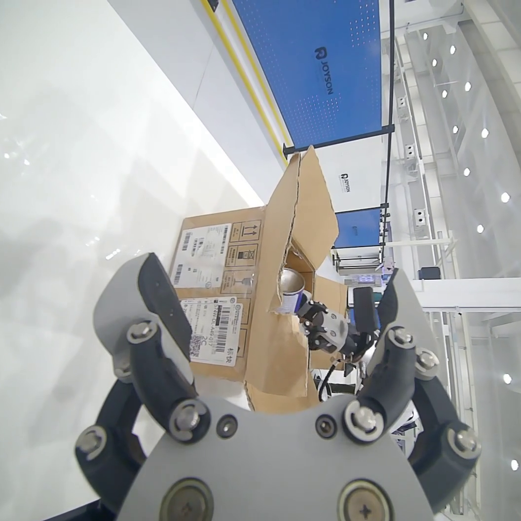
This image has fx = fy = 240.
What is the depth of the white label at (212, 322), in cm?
30.5
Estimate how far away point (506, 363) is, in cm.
602.6
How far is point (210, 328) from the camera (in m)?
0.306
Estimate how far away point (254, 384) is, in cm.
21.7
